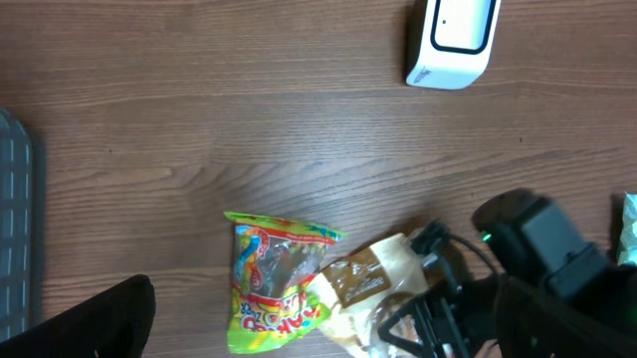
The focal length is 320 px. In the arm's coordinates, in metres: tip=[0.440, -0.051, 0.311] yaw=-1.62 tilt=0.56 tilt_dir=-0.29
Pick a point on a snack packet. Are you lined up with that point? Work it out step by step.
Snack packet: pixel (282, 245)
Spot straight below the gripper: (282, 228)
Offset right in the image ~ 0.000 m
Offset up in the image ~ -0.018 m
Image right, in the arm's axes = (cos(yaw), sin(yaw)) = (cos(-1.62), sin(-1.62)) = (-0.049, -0.999)
Image up, in the arm's axes = (-sin(yaw), cos(yaw)) = (0.999, -0.049)
Move = offset right * image right + offset up * image up = 0.000 * (-0.049, -0.999) + (-0.018) * (0.999, -0.049) = (-0.018, 0.001) m
Target = tip + move = (0.440, -0.051) + (-0.018, 0.001) = (0.422, -0.050) m
Length of the move = sqrt((-0.018)**2 + 0.001**2) = 0.018 m
Lined up (within 0.02 m)? 0.018 < 0.02, so yes
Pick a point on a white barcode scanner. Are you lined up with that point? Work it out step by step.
White barcode scanner: pixel (452, 24)
Spot straight below the gripper: (282, 228)
Offset right in the image ~ 0.191 m
Offset up in the image ~ 0.240 m
Image right, in the arm's axes = (cos(yaw), sin(yaw)) = (cos(-1.62), sin(-1.62)) = (-0.049, -0.999)
Image up, in the arm's axes = (-sin(yaw), cos(yaw)) = (0.999, -0.049)
Move = offset right * image right + offset up * image up = 0.191 * (-0.049, -0.999) + 0.240 * (0.999, -0.049) = (0.230, -0.203) m
Target = tip + move = (0.440, -0.051) + (0.230, -0.203) = (0.670, -0.254) m
Length of the move = sqrt(0.230**2 + (-0.203)**2) = 0.307 m
Lined up (within 0.02 m)? 0.307 >= 0.02, so no
